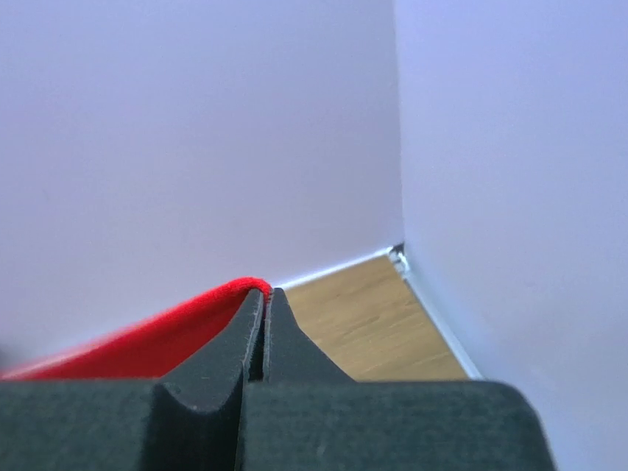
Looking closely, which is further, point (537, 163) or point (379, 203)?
point (379, 203)

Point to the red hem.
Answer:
[132, 349]

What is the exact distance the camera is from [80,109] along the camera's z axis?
61.0 centimetres

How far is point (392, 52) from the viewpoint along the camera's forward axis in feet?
2.266

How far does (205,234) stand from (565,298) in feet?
1.735

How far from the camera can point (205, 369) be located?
8.4cm

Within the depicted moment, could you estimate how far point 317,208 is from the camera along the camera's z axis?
83.0 centimetres

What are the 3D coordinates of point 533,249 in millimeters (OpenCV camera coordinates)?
(242, 16, 546)

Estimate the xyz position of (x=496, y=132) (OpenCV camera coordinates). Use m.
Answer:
(0.199, -0.114, 0.539)

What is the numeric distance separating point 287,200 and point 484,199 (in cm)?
32.0

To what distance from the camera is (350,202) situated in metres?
0.842

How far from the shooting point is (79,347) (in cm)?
87.1

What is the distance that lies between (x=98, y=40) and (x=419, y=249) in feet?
1.965

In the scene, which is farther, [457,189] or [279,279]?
[279,279]

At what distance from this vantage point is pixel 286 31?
627mm

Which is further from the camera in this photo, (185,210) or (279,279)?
(279,279)

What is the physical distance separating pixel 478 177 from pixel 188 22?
1.333 feet

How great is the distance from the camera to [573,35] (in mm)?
400
